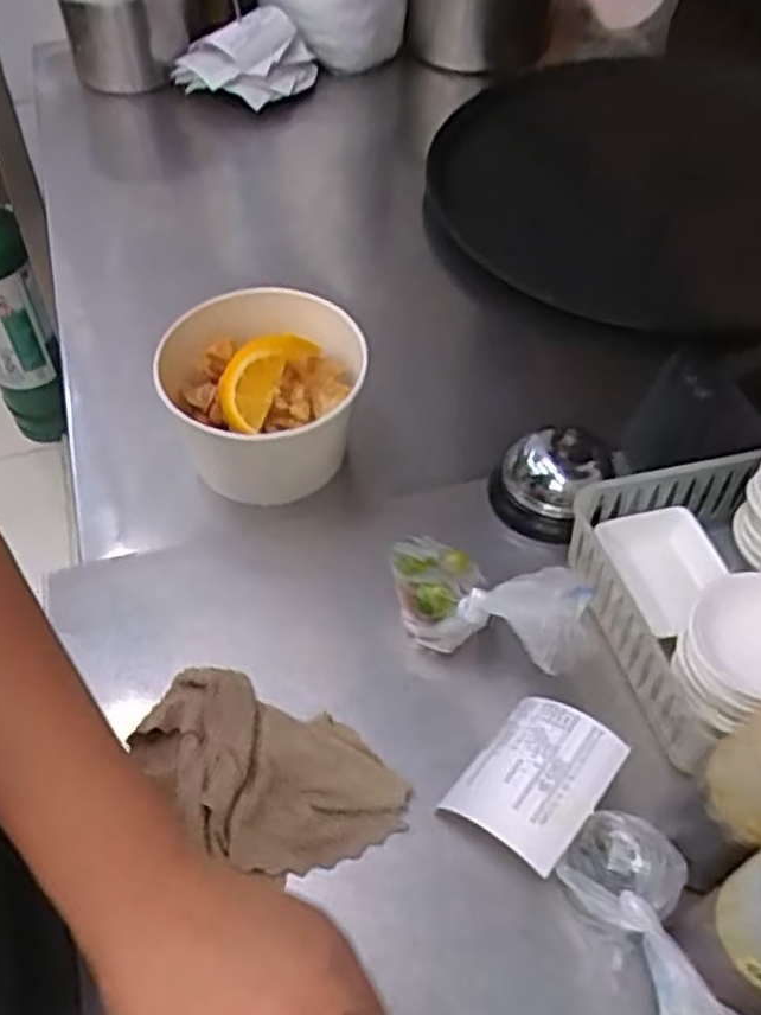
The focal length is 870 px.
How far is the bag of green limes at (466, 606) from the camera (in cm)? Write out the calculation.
Edges: (395, 586), (585, 629)
Physical span ≈ 10.7 cm
Apparent span = √((585 - 395)² + (629 - 586)²) = 195 px
Distance from the camera = focal length × physical span / apparent span = 870 × 10.7 / 195 = 47.7 cm
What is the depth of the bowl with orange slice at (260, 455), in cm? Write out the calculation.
Edges: (260, 286), (260, 506)
Physical span ≈ 15.2 cm
Apparent span = 506 - 286 = 220 px
Distance from the camera = focal length × physical span / apparent span = 870 × 15.2 / 220 = 60.1 cm
